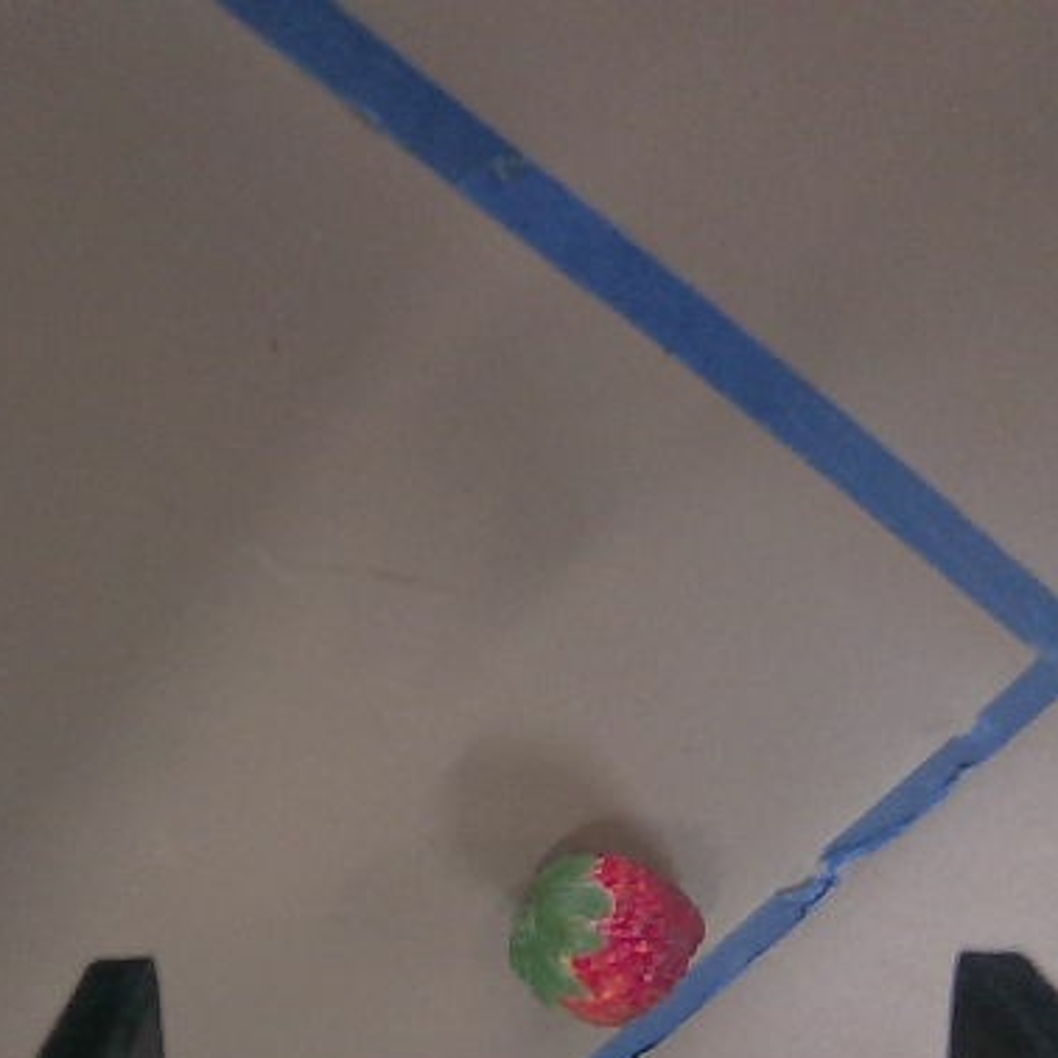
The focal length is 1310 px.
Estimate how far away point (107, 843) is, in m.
0.244
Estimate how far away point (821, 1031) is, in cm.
28.5
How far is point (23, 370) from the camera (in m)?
0.199
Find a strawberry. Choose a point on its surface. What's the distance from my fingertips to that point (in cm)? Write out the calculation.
Where the fingertips would meet: at (550, 986), depth ≈ 15.9 cm
Strawberry: at (605, 939), depth ≈ 23.2 cm
Forward = object depth - fingertip depth = 23.2 - 15.9 = 7.3 cm
Right of the fingertips ≈ 1.5 cm
Down from the fingertips ≈ 0.9 cm
Straight-line distance = sqrt(forward^2 + right^2 + down^2) = sqrt(7.3^2 + 1.5^2 + 0.9^2) = 7.5 cm
